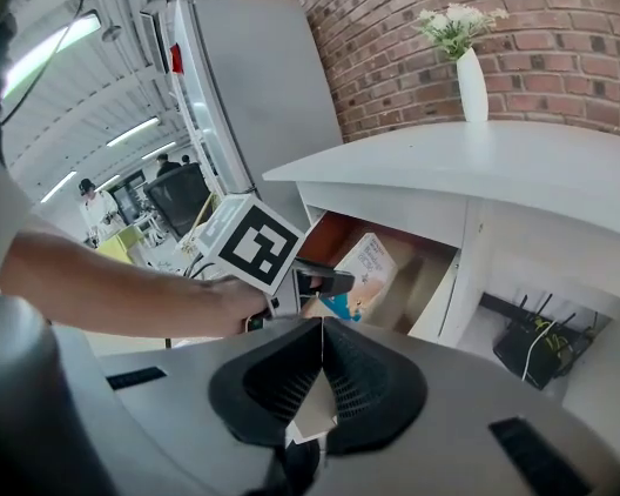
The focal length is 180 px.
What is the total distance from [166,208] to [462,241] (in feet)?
5.35

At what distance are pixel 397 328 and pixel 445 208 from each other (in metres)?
0.22

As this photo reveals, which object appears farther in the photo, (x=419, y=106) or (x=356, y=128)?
(x=356, y=128)

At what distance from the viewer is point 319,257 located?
0.43 metres

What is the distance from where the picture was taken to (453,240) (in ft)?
0.44

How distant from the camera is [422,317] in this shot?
0.16 meters

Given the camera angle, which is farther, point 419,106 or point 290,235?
point 419,106

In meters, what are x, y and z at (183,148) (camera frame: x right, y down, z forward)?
(-3.852, -2.878, 4.333)

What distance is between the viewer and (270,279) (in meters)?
0.16

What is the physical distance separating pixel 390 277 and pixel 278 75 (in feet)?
2.63

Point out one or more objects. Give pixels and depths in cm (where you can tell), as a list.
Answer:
- brick wall (559, 8)
- box (366, 269): 27.5 cm
- drawer (424, 273): 27.3 cm

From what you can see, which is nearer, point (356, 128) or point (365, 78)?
point (365, 78)

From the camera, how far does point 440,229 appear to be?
0.14 metres

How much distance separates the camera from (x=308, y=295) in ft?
0.69

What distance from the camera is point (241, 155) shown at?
57.4cm

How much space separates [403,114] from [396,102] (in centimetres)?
5.5

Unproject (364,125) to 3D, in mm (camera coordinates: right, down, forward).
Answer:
(244, -564, 687)

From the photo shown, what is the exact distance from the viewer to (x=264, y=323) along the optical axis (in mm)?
176
